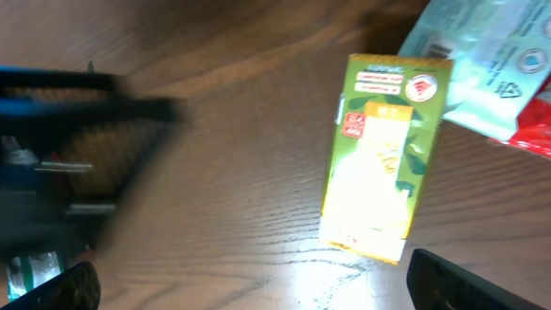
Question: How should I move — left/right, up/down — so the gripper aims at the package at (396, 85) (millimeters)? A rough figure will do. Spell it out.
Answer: Eighty-six millimetres to the right and forty-two millimetres up.

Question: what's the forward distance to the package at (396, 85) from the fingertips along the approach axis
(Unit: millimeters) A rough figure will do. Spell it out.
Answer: One hundred eight millimetres.

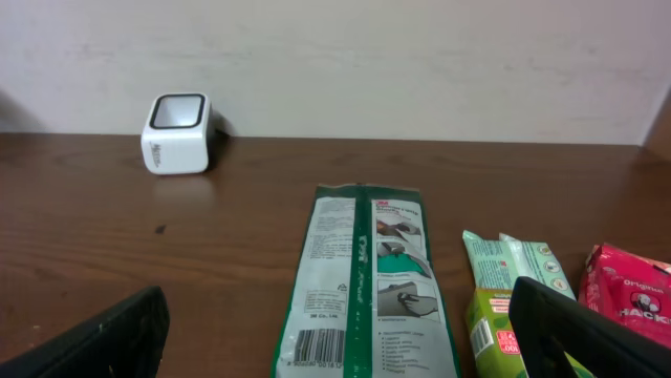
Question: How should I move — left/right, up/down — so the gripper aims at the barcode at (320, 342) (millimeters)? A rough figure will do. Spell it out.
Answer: Ten millimetres to the left and one hundred forty millimetres down.

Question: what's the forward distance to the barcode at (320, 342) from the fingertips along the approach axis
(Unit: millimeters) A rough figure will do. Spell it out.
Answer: One hundred eleven millimetres.

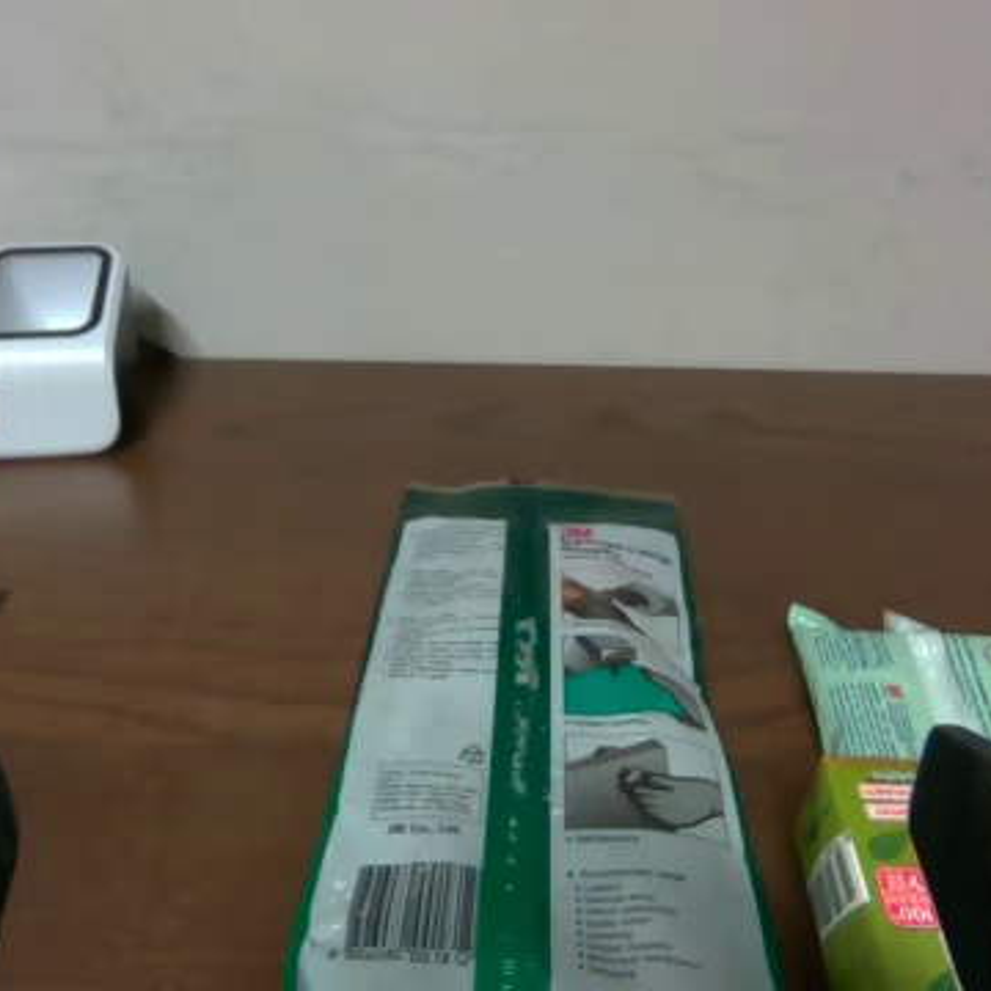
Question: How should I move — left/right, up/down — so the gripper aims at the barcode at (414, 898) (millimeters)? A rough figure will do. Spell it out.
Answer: Ten millimetres to the left and one hundred forty millimetres down.

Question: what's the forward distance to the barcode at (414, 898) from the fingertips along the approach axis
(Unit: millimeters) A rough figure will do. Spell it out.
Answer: One hundred eleven millimetres.

